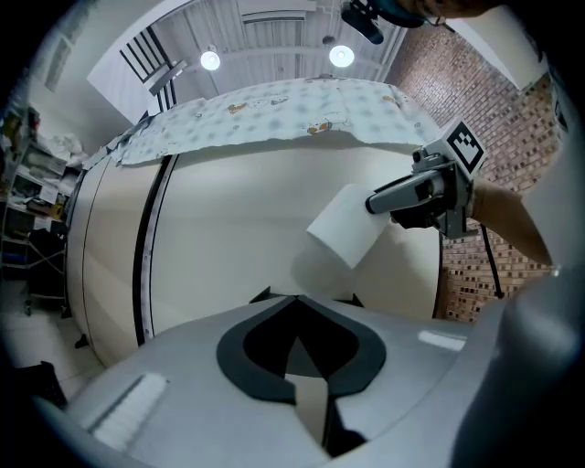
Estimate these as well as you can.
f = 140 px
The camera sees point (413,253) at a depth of 24.9 centimeters.
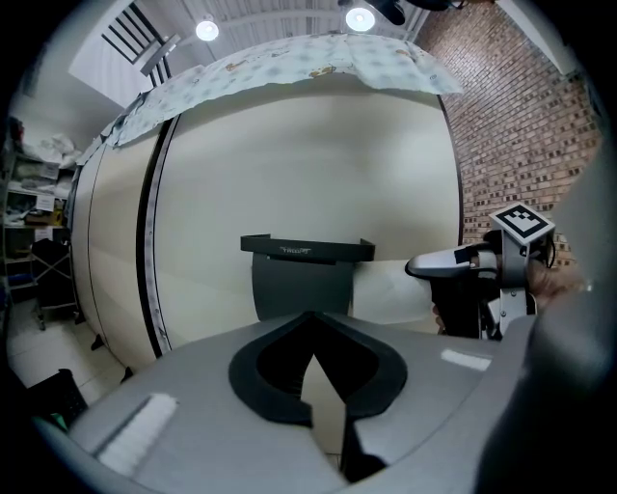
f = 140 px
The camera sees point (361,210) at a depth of 25.5 centimeters.
